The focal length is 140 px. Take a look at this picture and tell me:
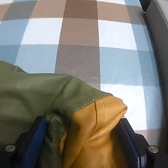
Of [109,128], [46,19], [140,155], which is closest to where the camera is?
[140,155]

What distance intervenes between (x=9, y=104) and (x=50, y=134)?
6.1cm

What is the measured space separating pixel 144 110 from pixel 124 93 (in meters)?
0.03

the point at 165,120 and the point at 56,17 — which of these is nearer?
the point at 165,120

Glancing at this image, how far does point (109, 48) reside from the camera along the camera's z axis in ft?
0.63

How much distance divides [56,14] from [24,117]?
0.17m

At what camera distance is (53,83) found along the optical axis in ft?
0.43

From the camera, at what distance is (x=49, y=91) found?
131 mm

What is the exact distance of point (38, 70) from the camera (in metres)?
0.17

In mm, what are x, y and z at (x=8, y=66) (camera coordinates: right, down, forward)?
(-91, -21, 155)

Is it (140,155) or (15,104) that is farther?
(15,104)

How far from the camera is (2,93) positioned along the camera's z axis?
132 millimetres

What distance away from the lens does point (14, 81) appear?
134mm

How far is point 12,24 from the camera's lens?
7.81 inches

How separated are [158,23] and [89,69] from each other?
0.407ft

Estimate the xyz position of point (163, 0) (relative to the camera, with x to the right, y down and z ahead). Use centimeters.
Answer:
(13.3, -13.8, 18.0)

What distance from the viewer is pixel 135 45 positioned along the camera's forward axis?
199 millimetres
